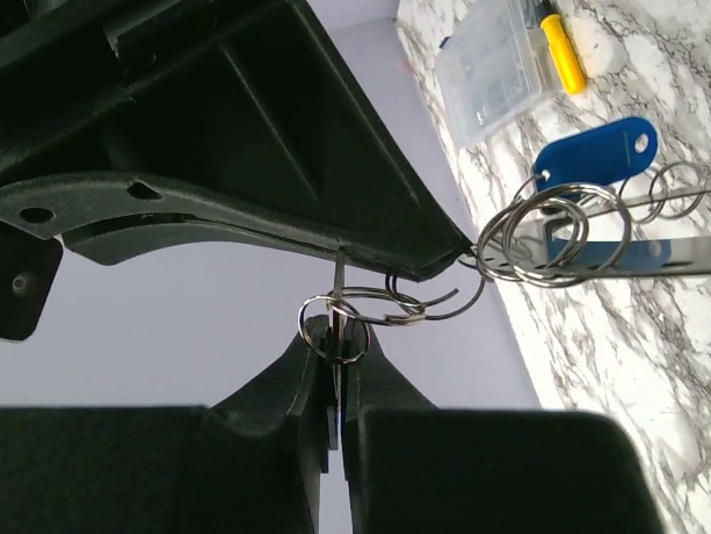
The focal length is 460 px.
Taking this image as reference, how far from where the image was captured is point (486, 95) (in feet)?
1.792

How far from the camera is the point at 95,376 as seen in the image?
25.72 inches

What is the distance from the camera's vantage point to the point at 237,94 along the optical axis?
0.404 ft

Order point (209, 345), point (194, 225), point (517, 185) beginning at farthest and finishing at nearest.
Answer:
point (209, 345) → point (517, 185) → point (194, 225)

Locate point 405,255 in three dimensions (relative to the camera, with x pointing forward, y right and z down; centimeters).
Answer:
(11.4, 1.3, -0.3)

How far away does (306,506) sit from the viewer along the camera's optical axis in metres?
0.073

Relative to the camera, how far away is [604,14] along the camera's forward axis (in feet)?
1.302

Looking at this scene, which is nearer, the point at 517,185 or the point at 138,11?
the point at 138,11

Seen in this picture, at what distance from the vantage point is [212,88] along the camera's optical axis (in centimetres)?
12.2

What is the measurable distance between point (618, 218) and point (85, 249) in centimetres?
46.0

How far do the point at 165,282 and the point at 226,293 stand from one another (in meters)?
0.094

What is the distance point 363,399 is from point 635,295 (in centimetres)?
46.4

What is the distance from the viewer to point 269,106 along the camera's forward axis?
0.123 meters

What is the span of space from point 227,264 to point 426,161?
0.386m

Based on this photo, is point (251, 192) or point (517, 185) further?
point (517, 185)

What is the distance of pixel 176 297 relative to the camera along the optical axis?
0.695 metres

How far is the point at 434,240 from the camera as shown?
0.114 m

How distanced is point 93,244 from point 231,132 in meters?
0.062

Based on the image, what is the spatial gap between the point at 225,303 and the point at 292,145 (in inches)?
24.16

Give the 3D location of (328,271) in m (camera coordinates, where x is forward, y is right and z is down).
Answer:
(0.736, -0.043, 0.007)

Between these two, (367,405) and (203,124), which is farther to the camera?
(203,124)

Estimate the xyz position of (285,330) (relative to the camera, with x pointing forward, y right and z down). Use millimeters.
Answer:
(701, -107, 97)

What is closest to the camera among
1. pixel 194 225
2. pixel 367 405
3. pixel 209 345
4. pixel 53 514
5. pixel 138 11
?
pixel 53 514
